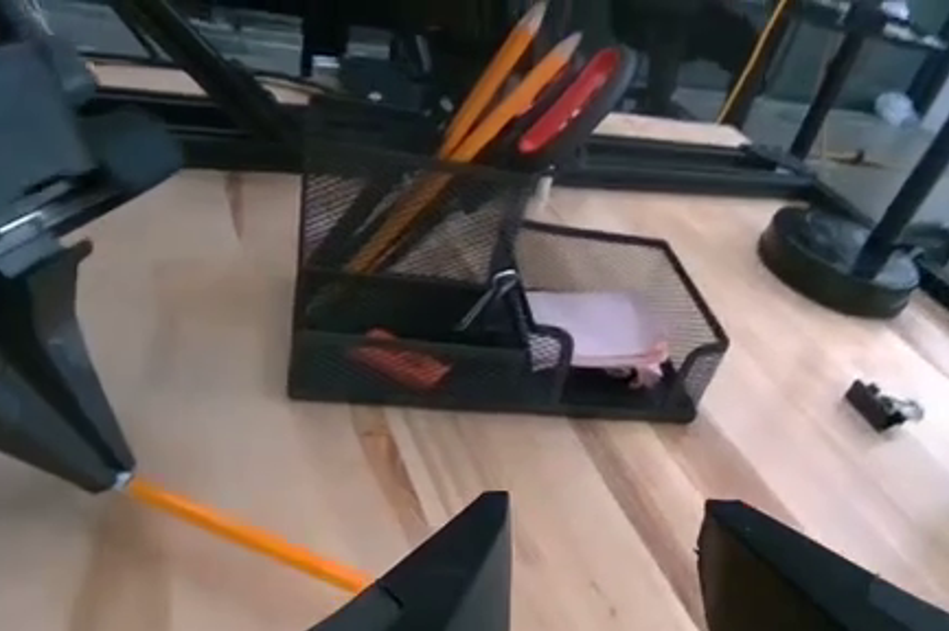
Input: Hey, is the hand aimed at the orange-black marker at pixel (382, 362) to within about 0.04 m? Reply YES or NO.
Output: NO
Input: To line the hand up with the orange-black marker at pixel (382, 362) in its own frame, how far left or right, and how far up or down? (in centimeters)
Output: left by 8.4, down by 4.1
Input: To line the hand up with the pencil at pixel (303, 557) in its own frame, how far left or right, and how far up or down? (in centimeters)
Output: left by 9.7, down by 8.7
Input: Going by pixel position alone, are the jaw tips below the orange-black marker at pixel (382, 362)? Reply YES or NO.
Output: YES
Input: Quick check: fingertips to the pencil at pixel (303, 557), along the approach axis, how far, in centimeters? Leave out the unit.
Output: 12.0
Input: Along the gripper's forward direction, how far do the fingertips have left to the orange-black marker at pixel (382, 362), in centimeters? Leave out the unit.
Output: 20.4
